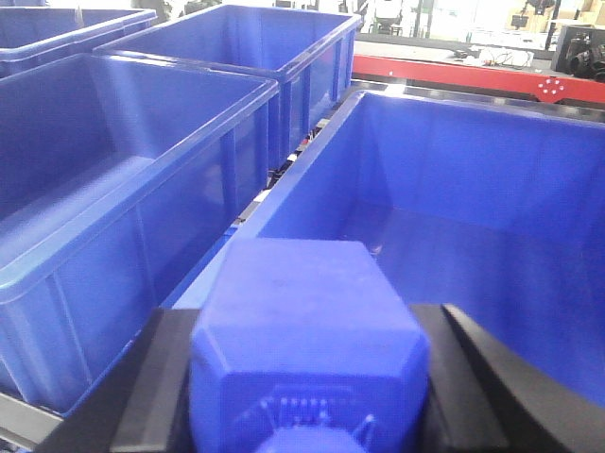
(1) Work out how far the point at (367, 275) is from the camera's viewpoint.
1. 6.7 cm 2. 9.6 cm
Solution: 2. 9.6 cm
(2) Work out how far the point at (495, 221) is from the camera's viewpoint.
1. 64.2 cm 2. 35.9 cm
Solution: 1. 64.2 cm
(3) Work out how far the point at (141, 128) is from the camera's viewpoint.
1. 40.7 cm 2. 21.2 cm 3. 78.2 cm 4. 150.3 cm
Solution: 3. 78.2 cm
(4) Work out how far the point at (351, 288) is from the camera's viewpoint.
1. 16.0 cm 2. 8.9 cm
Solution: 2. 8.9 cm
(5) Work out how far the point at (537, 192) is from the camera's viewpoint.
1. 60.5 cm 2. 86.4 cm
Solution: 1. 60.5 cm
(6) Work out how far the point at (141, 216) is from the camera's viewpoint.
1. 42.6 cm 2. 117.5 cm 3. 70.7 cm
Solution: 1. 42.6 cm
